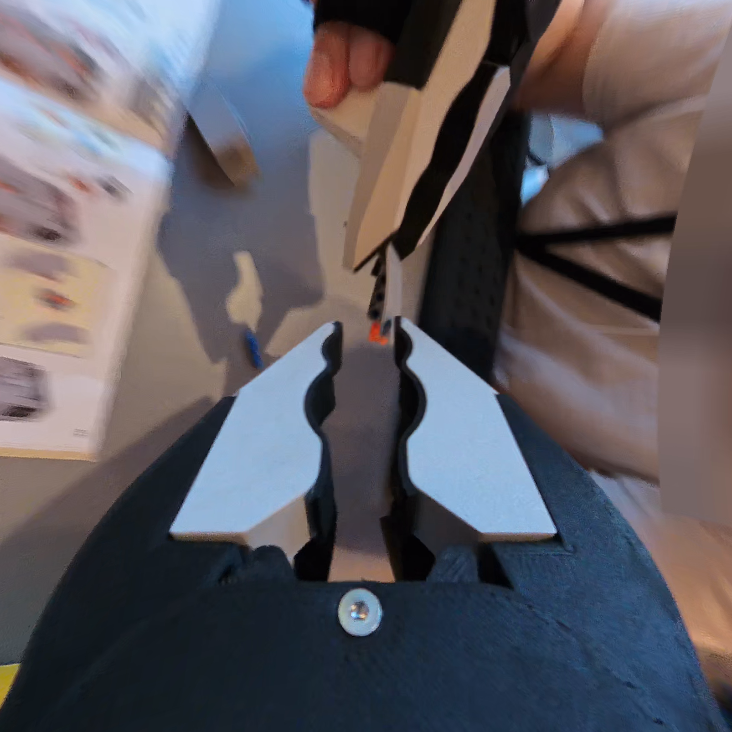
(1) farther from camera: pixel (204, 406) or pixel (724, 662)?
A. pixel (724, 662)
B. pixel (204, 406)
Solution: A
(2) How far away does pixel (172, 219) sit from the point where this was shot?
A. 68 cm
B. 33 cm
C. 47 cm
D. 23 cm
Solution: D
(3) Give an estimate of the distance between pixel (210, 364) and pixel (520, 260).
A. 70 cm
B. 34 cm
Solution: B
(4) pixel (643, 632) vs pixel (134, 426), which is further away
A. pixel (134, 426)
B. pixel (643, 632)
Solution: A
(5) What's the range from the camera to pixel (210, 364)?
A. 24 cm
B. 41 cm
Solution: A
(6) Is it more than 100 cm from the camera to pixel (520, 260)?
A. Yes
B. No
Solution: B
